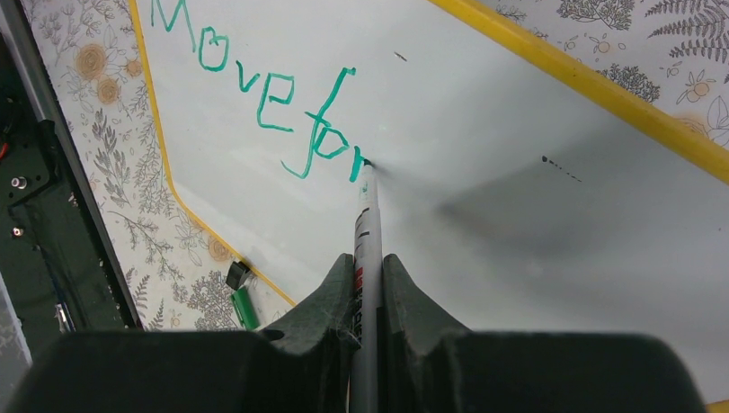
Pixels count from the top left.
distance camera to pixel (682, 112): 31 centimetres
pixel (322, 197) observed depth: 22 centimetres
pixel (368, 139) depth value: 17 centimetres
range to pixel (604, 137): 12 centimetres
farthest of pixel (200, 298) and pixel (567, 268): pixel (200, 298)
